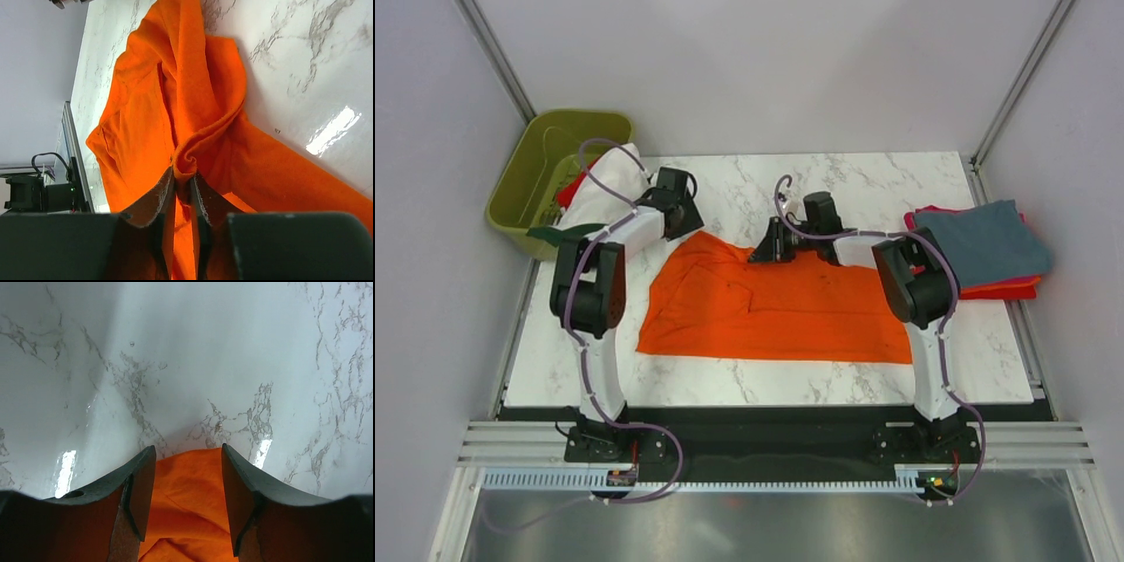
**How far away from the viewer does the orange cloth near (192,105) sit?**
6.0 inches.

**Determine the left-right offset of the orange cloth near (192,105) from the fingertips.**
Right by 0.3 inches.

